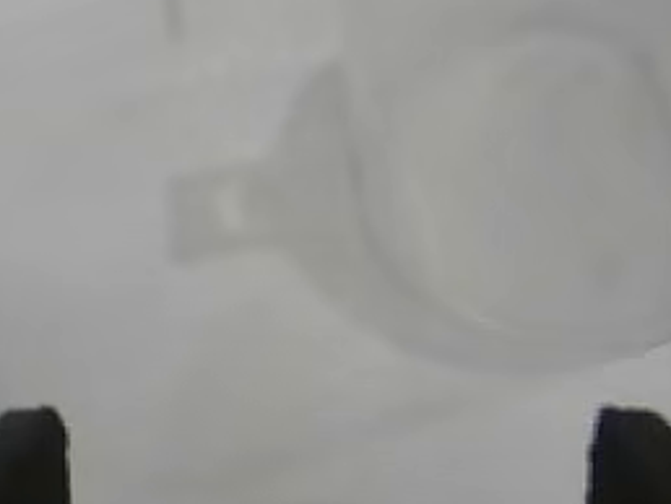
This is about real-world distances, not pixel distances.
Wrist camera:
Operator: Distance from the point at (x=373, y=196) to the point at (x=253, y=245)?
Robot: Looks like 2.1cm.
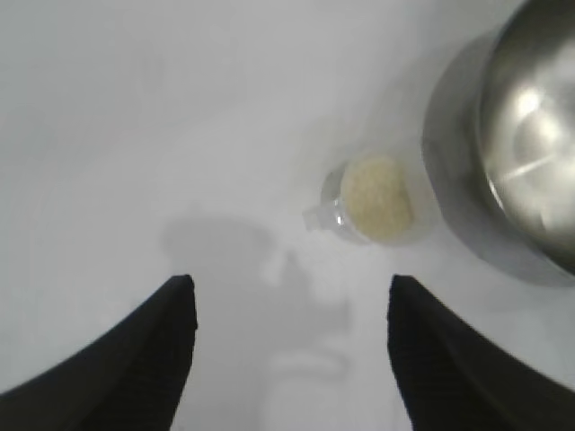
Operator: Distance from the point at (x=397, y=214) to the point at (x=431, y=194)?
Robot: Looks like 4.2cm.
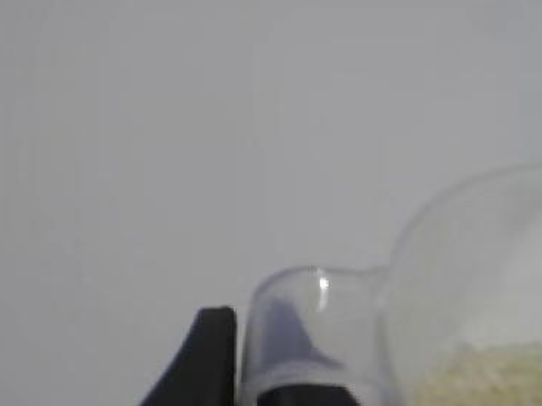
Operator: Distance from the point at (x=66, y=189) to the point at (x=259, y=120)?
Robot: Looks like 13.3cm.
